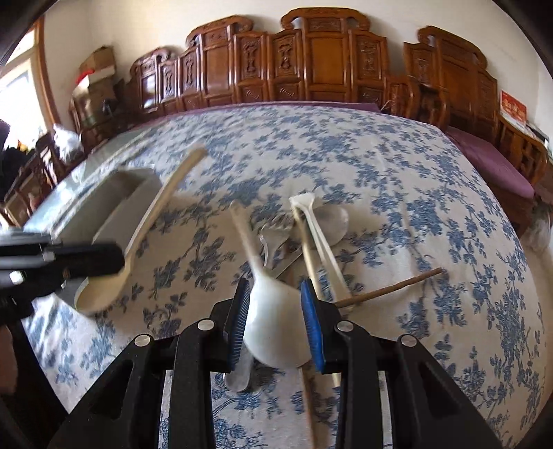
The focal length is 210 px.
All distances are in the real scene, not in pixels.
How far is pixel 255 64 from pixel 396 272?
1.374m

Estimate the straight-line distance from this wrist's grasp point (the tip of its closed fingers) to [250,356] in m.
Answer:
0.054

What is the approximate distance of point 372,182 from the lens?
261mm

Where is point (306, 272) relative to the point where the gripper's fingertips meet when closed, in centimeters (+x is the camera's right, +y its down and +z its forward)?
(2.6, -0.3, 5.0)

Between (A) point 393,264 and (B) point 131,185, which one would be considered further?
(B) point 131,185

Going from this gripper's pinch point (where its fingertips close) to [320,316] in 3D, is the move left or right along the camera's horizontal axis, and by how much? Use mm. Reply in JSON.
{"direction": "right", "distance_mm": 18}

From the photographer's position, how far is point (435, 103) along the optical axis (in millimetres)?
517

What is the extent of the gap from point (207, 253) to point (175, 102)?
64.27 inches

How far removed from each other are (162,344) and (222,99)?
1489 mm

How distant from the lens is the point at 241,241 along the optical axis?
0.693ft

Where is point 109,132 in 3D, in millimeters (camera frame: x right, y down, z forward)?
(-1440, -881, 1275)

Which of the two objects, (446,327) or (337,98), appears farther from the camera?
(337,98)

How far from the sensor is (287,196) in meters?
0.254

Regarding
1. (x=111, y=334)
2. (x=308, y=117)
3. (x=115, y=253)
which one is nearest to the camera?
(x=115, y=253)

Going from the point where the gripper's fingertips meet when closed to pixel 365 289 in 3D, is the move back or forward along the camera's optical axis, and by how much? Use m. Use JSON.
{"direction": "forward", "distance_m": 0.032}

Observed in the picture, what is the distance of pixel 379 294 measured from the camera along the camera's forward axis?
0.152 metres

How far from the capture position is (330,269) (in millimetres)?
170

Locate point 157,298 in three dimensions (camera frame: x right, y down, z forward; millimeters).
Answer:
(-111, 61, 172)

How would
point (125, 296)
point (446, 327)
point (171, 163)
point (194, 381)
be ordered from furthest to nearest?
point (171, 163)
point (125, 296)
point (446, 327)
point (194, 381)

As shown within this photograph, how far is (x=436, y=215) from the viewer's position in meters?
0.208

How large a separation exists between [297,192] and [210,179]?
137mm

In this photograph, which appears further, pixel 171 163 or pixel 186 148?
pixel 186 148

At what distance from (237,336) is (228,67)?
1501 mm

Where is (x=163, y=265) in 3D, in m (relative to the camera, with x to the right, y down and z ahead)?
(-0.116, 0.033, 0.199)

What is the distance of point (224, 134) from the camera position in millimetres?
434

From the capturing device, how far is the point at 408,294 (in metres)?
0.150

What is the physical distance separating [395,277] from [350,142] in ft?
0.926
